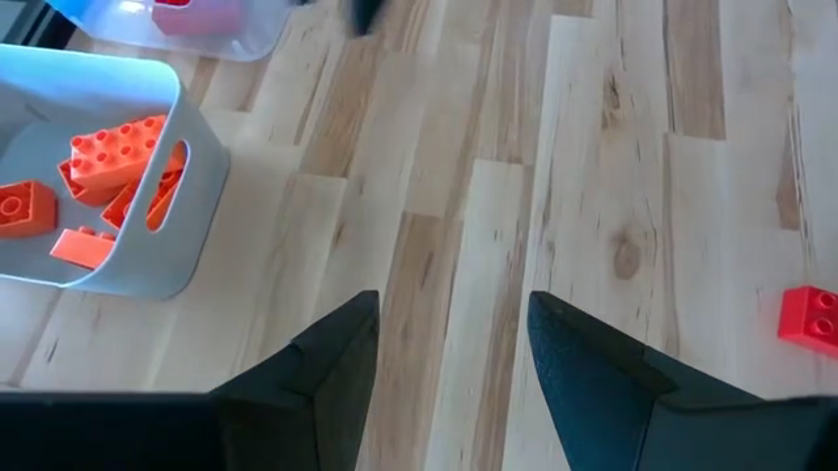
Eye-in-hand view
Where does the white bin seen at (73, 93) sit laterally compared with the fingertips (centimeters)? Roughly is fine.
Left by 26cm.
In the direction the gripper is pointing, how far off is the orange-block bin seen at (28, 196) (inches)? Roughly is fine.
7in.
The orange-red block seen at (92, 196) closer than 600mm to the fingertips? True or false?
True.
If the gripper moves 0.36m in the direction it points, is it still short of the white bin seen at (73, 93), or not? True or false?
False.
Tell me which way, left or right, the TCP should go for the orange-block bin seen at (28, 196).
Left.
